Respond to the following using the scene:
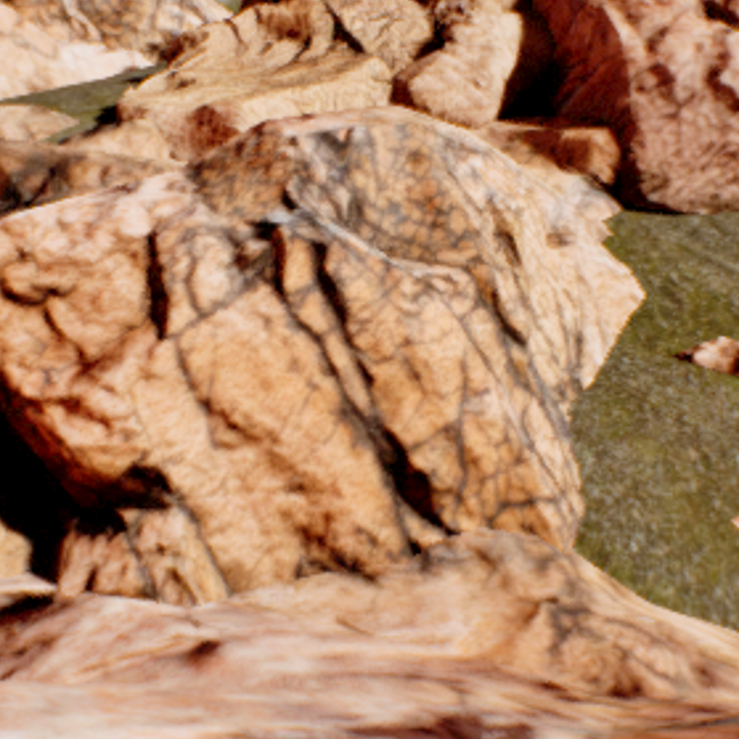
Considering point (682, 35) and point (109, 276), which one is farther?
point (682, 35)

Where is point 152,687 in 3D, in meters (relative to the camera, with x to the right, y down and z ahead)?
(-1.01, 1.46, 4.02)

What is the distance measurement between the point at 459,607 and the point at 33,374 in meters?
3.91

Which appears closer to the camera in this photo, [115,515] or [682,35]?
[115,515]

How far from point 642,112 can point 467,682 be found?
869cm

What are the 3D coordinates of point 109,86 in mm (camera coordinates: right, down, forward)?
(-4379, -4799, 13773)

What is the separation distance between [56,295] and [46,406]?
0.97 m

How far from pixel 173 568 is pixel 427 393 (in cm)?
258

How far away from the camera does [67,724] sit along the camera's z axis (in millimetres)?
3111

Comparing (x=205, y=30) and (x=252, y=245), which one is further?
(x=205, y=30)

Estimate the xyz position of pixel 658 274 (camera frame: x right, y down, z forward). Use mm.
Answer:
(3582, -1228, 10639)

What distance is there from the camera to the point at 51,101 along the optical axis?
43.2ft

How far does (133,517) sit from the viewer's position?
6.87 metres

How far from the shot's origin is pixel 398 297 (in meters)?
7.47

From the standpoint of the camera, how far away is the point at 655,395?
9.38 meters

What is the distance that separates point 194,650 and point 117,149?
794 cm

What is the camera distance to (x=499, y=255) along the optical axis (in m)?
8.30

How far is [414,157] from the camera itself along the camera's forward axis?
8.16 meters

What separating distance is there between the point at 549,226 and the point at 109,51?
10.2 meters

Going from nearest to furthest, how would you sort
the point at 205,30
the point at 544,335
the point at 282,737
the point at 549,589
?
1. the point at 282,737
2. the point at 549,589
3. the point at 544,335
4. the point at 205,30

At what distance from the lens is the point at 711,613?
25.9 ft

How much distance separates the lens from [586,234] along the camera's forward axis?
10.7 meters

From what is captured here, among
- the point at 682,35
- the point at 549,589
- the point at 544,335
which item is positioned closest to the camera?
the point at 549,589
